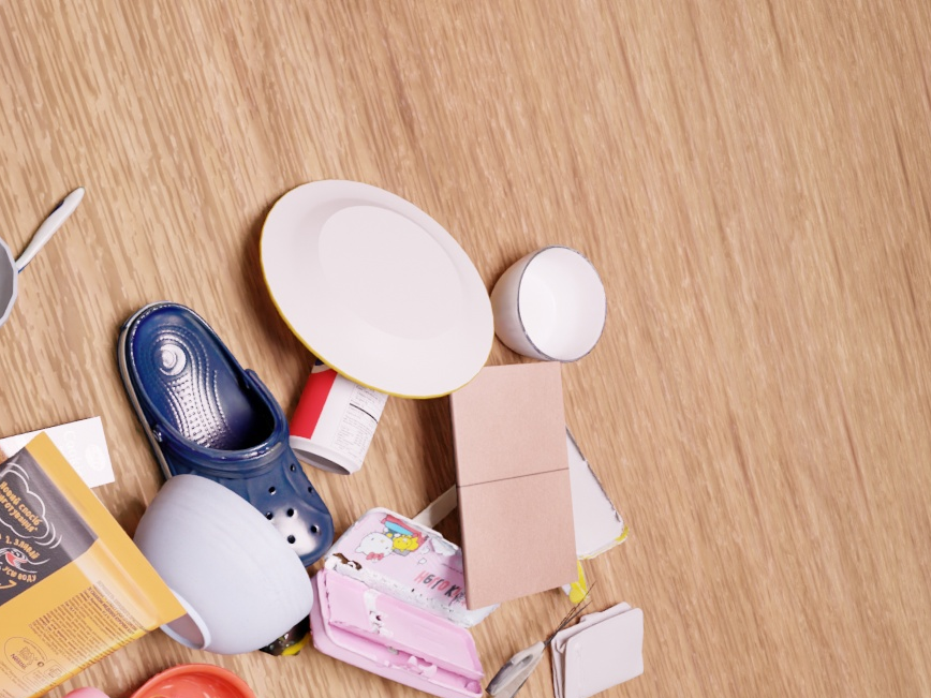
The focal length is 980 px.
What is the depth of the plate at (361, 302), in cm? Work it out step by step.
Endpoints: (265, 286), (485, 286)
Physical size ≈ 19.0 cm
Size in the image = 485 - 265 = 220 px
Depth = focal length · physical size / size in the image = 980 · 19.0 / 220 = 84.6 cm
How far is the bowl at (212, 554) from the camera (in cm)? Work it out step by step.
Endpoints: (216, 482), (216, 653)
Physical size ≈ 12.7 cm
Size in the image = 653 - 482 = 171 px
Depth = focal length · physical size / size in the image = 980 · 12.7 / 171 = 72.8 cm
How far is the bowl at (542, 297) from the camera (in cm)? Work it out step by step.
Endpoints: (549, 246), (549, 361)
Physical size ≈ 11.4 cm
Size in the image = 361 - 246 = 115 px
Depth = focal length · physical size / size in the image = 980 · 11.4 / 115 = 97.1 cm
